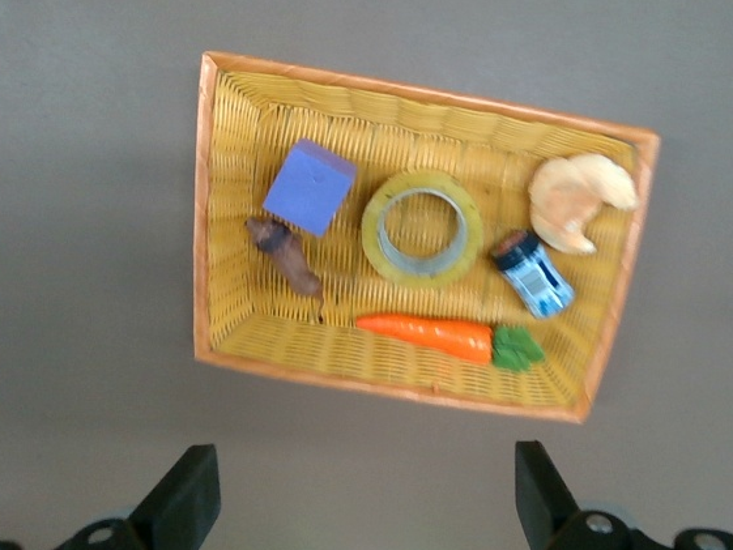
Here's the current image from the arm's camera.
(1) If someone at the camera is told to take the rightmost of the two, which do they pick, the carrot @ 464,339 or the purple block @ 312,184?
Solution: the carrot
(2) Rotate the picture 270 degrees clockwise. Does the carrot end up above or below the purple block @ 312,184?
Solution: above
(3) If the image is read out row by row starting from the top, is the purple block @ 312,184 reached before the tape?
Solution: yes
